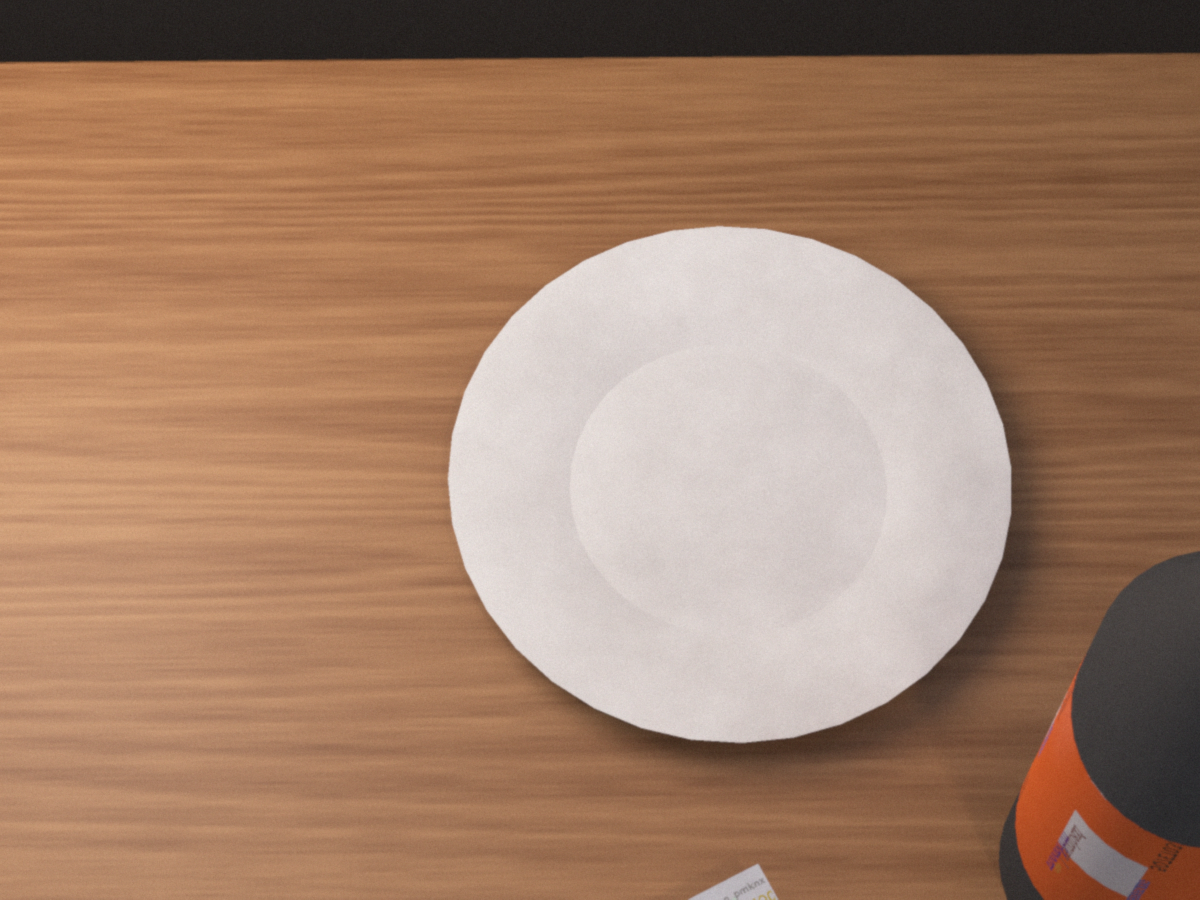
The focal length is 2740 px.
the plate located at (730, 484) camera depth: 38 in.
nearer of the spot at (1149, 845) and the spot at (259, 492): The spot at (1149, 845).
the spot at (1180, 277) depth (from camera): 40 in.
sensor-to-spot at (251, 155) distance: 41 in.
